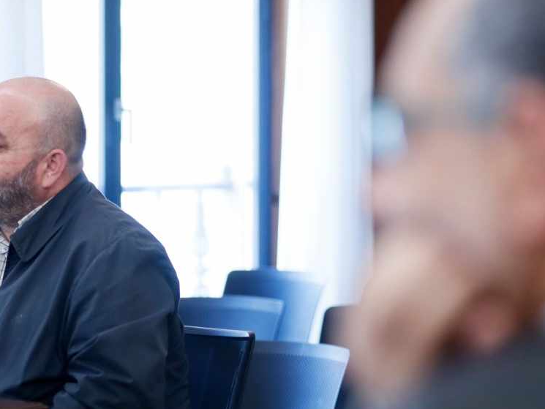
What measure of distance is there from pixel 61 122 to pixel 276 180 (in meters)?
7.80

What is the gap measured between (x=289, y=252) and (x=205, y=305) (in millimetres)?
5530

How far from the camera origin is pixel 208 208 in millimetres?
13523

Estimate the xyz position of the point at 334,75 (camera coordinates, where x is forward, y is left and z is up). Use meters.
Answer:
(13.07, -0.31, 0.64)

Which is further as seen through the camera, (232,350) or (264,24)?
(264,24)

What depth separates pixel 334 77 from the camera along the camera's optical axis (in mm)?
13073

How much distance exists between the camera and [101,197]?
5.79 metres

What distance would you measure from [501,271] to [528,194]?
4cm

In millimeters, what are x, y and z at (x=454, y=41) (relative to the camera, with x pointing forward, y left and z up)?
(1297, -90, 81)

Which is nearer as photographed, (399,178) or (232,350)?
(399,178)

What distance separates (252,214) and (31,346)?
854cm

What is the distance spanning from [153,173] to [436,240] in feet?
38.9

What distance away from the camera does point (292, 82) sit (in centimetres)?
1307

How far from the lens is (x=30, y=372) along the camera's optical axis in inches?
204

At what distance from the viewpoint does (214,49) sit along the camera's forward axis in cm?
1345

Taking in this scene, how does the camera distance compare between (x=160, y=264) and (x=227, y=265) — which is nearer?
(x=160, y=264)

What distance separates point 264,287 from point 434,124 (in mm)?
7683

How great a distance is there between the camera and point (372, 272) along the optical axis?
1.40m

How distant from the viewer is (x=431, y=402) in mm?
1173

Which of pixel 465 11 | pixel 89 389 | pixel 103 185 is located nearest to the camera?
pixel 465 11

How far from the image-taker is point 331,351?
17.9 ft

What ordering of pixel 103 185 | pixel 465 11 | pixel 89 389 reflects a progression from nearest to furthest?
1. pixel 465 11
2. pixel 89 389
3. pixel 103 185

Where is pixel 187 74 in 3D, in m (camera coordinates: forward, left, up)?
(13.27, 0.43, 0.66)
